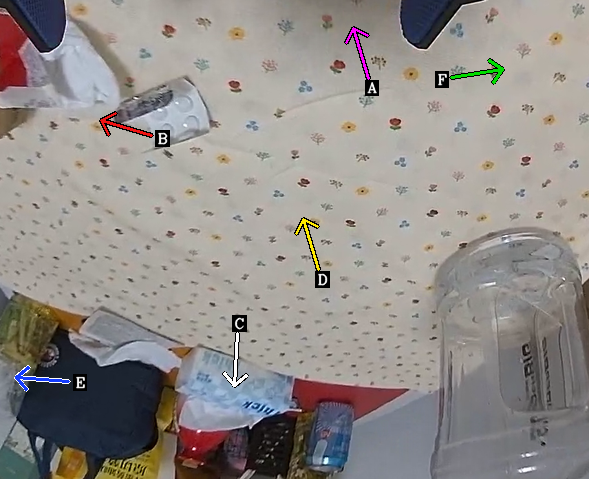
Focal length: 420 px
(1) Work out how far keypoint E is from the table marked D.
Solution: Around 19.4 inches.
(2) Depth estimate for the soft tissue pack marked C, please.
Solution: Around 19.8 inches.
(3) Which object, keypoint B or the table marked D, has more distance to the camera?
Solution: The table marked D.
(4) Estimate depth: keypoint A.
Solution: Around 7.0 inches.
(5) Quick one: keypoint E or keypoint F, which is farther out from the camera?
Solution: Keypoint E.
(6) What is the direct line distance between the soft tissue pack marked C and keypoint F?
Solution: Around 17.7 inches.
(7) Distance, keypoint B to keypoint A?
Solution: Around 6.6 inches.
